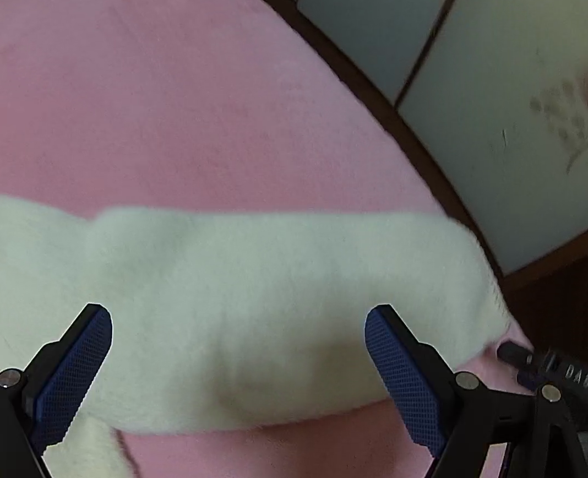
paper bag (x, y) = Not in this picture.
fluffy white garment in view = 1.
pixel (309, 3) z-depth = 1.211 meters.
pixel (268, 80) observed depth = 0.364 meters.
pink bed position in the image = (104, 80)
